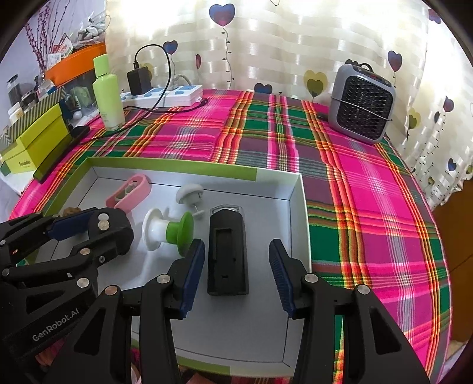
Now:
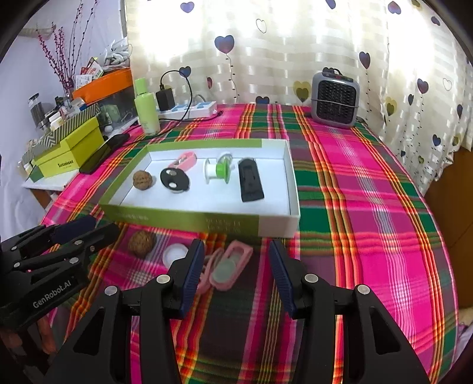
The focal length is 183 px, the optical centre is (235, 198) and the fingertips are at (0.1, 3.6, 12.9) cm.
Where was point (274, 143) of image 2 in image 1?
[277, 175]
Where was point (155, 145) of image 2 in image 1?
[100, 158]
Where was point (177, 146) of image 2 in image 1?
[127, 163]
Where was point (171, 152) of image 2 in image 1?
[119, 170]
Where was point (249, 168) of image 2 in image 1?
[227, 232]
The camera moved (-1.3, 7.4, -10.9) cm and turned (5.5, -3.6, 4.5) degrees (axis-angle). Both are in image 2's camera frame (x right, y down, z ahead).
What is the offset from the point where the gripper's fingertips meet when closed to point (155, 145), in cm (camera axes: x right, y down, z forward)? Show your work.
In image 1: (100, 158)
Lens distortion: significant, but it mostly cancels in the depth
Corrected for the turn = (100, 158) rotated by (-5.5, 3.6, -4.5) degrees = (117, 187)
Shift in y = 187 - 145 = 42 px
Pixels from centre = 187 - 198 = -11 px
Depth = (focal length × move down - pixels from centre × move ahead) / shift = (183 × 7.4 - (-11) × (-10.9)) / 42 = (1354.2 - 119.9) / 42 = 1234.3 / 42 = 29.4 cm
Right of the camera ≈ -14.2 cm
Down from the camera ≈ -9.3 cm
From the fingertips = (right, down, depth) - fingertips = (-14.2, -9.3, 29.4) - (0.1, 3.6, 12.9) = (-14.3, -12.9, 16.5) cm
Between the fingers? no
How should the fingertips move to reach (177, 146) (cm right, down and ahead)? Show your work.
In image 1: (127, 163)
Lens distortion: significant, but it mostly cancels in the depth
Corrected for the turn = (127, 163) rotated by (-5.5, 3.6, -4.5) degrees = (141, 190)
Shift in y = 190 - 146 = 44 px
Pixels from centre = 190 - 198 = -8 px
Depth = (focal length × move down - pixels from centre × move ahead) / shift = (183 × 7.4 - (-8) × (-10.9)) / 44 = (1354.2 - 87.2) / 44 = 1267 / 44 = 28.8 cm
Right of the camera ≈ -9.7 cm
Down from the camera ≈ -8.7 cm
From the fingertips = (right, down, depth) - fingertips = (-9.7, -8.7, 28.8) - (0.1, 3.6, 12.9) = (-9.8, -12.3, 15.9) cm
Between the fingers? no
